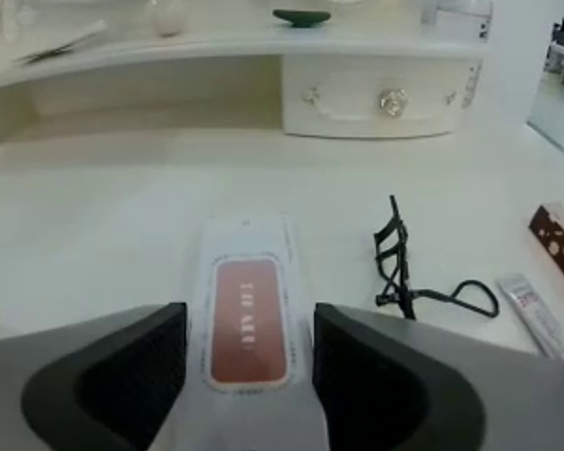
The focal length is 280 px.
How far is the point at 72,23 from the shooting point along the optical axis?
0.232 metres

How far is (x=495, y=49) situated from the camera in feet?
1.012

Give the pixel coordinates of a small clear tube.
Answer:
(536, 314)

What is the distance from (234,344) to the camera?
0.110 metres

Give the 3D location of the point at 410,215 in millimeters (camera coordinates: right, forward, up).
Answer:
(82, 177, 5)

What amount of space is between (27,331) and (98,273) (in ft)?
0.164

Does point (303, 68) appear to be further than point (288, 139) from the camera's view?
No

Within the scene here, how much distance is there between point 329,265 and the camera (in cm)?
15.1

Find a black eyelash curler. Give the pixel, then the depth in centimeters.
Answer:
[403, 250], 13.1 centimeters

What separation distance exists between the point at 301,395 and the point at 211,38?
0.770 feet

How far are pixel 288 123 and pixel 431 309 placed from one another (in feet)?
0.605

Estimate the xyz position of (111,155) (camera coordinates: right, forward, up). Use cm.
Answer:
(-15.9, 23.0, 6.1)

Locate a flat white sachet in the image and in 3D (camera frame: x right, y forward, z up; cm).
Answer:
[247, 254], at (-1.6, 13.3, -1.4)

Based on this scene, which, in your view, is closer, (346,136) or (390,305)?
(390,305)

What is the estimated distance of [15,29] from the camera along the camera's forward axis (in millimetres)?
223

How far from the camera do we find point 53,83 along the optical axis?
0.282 m

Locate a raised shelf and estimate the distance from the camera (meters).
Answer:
(222, 49), 0.182 meters

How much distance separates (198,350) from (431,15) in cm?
39.0

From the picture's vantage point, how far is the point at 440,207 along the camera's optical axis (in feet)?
0.591

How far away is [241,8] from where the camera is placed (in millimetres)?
246

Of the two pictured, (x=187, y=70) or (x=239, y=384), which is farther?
(x=187, y=70)
